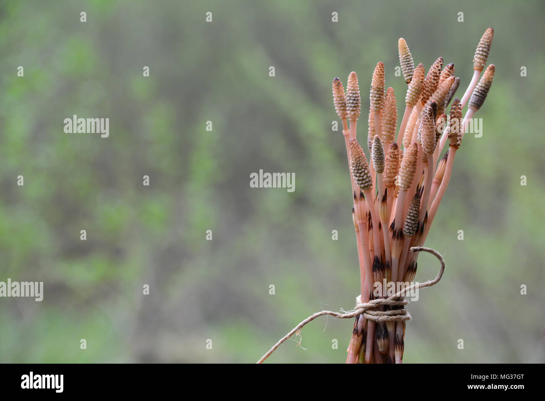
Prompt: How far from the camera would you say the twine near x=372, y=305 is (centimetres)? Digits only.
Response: 39

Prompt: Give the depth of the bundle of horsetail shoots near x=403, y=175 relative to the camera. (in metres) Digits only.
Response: 0.37

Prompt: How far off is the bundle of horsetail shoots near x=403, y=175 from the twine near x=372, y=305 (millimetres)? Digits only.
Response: 78

